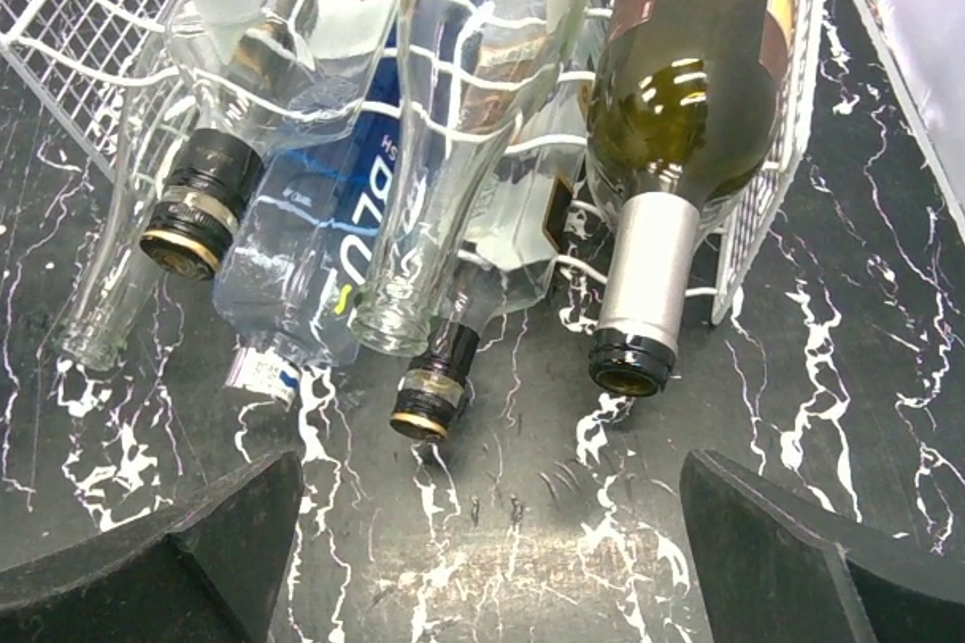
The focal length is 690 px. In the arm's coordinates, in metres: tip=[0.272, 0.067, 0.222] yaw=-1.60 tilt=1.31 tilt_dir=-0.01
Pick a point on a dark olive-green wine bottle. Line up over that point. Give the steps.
Dark olive-green wine bottle: pixel (681, 115)
Spot straight below the gripper: (513, 597)
Offset right in the image ≈ 0.068 m
Offset up in the image ≈ 0.146 m
Image right, in the arm's axes = (cos(yaw), sin(yaw)) = (cos(-1.60), sin(-1.60)) = (-0.029, -1.000)
Image up, in the arm's axes = (-sin(yaw), cos(yaw)) = (1.000, -0.029)
Move = offset right × image right + offset up × image up = 0.068 × (-0.029, -1.000) + 0.146 × (1.000, -0.029) = (0.144, -0.072) m
Goal = tip + move = (0.272, 0.067) + (0.144, -0.072) = (0.416, -0.005) m
Length of the move = √(0.144² + (-0.072)²) = 0.161 m
Already lined up (within 0.02 m)? 0.161 ≥ 0.02, so no
